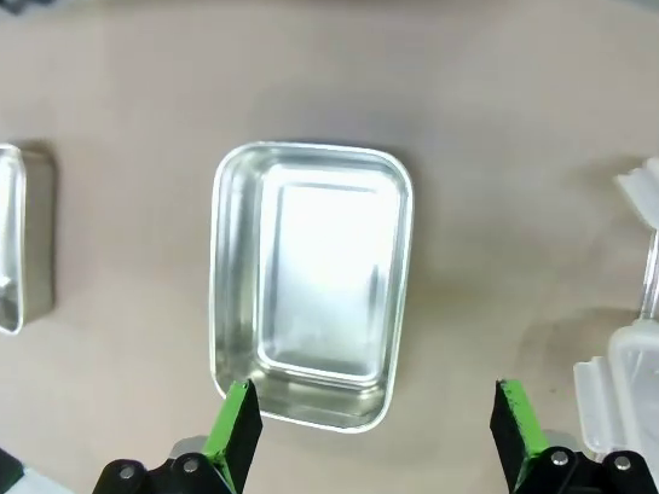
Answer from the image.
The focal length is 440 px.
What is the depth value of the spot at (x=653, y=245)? 25.9 cm.
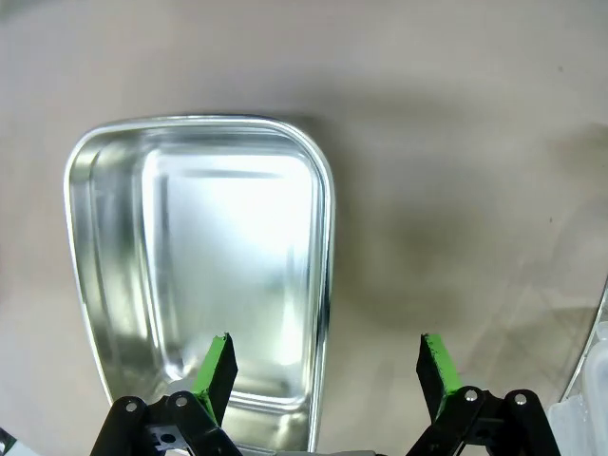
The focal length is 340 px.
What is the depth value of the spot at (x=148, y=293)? 19.8 cm.
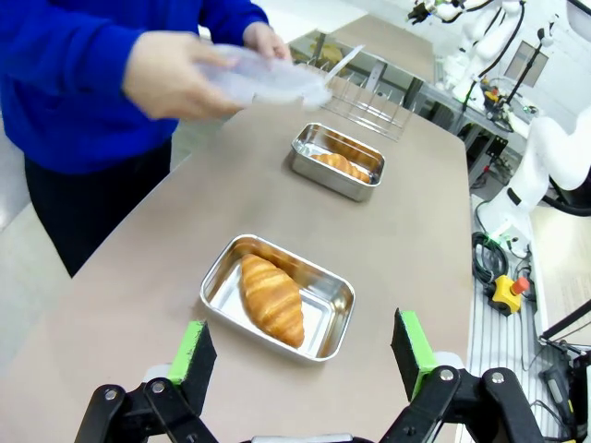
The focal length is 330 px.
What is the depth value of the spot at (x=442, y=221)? 69.2 cm.
